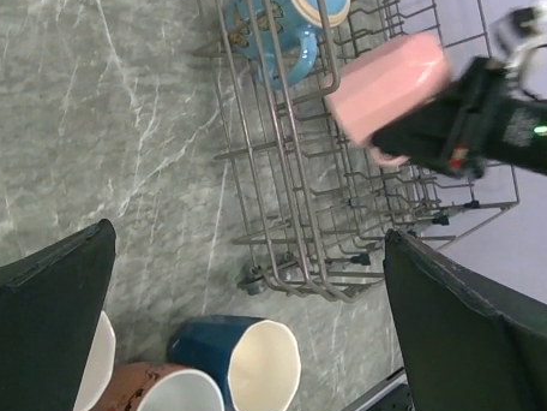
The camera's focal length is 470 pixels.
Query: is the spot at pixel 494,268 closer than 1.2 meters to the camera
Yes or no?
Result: Yes.
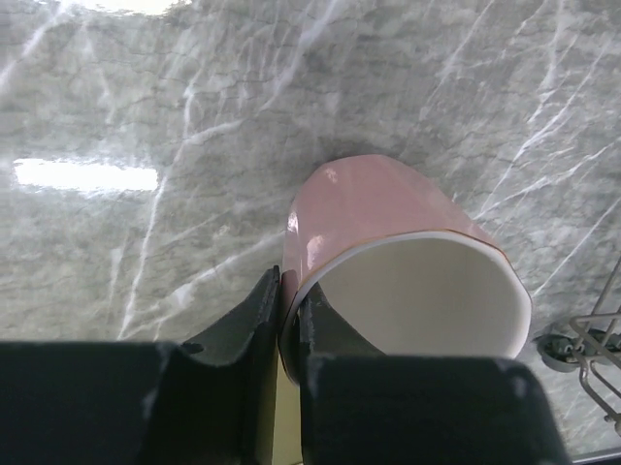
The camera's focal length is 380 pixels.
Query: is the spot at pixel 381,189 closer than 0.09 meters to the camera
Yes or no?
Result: No.
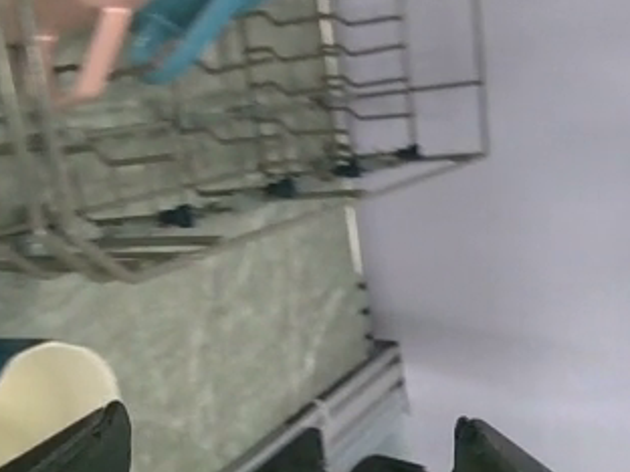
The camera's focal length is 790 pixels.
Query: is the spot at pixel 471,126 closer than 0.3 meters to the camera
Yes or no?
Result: No.
